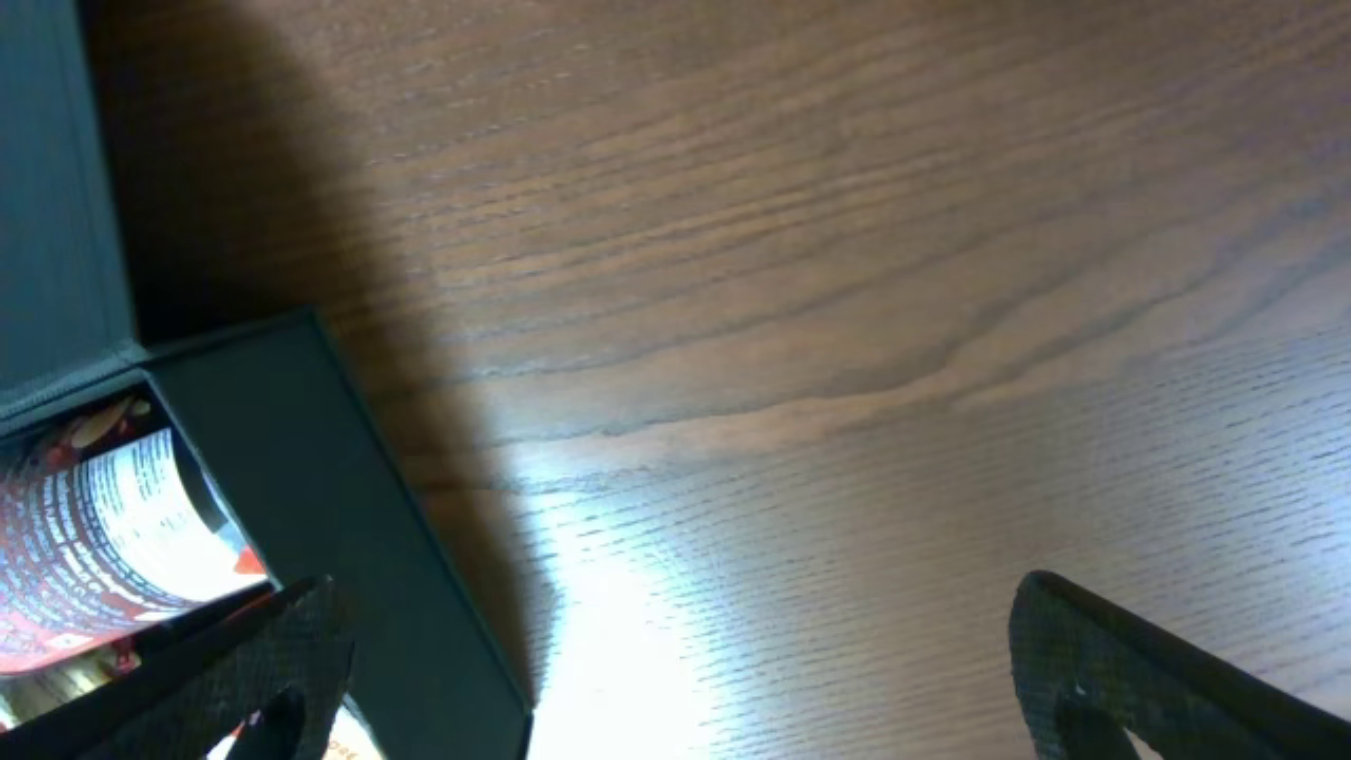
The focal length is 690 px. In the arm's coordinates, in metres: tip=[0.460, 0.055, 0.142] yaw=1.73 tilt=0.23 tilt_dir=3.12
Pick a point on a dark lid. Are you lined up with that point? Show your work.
Dark lid: at (68, 324)
Spot straight below the gripper: (652, 389)
Error right in the image: about -0.138 m
Error up in the image: about 0.032 m
Image right, in the arm's axes = (cos(yaw), sin(yaw)) = (cos(1.73), sin(1.73)) = (-0.159, 0.987)
Image up, in the arm's axes = (-sin(yaw), cos(yaw)) = (-0.987, -0.159)
Move = error right * image right + error up * image up = -0.138 * (-0.159, 0.987) + 0.032 * (-0.987, -0.159) = (-0.010, -0.141) m
New position = tip + move = (0.460, 0.055) + (-0.010, -0.141) = (0.450, -0.086) m
Distance to move = sqrt((-0.010)^2 + (-0.141)^2) = 0.141 m
Lined up (within 0.02 m)? 0.141 >= 0.02, so no
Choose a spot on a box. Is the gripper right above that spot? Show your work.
Box: at (250, 383)
Spot straight below the gripper: (652, 389)
Error right in the image: about -0.112 m
Error up in the image: about 0.013 m
Image right, in the arm's axes = (cos(yaw), sin(yaw)) = (cos(1.73), sin(1.73)) = (-0.159, 0.987)
Image up, in the arm's axes = (-sin(yaw), cos(yaw)) = (-0.987, -0.159)
Move = error right * image right + error up * image up = -0.112 * (-0.159, 0.987) + 0.013 * (-0.987, -0.159) = (0.005, -0.113) m
New position = tip + move = (0.460, 0.055) + (0.005, -0.113) = (0.465, -0.058) m
Distance to move = sqrt(0.005^2 + (-0.113)^2) = 0.113 m
Lined up (within 0.02 m)? 0.113 >= 0.02, so no
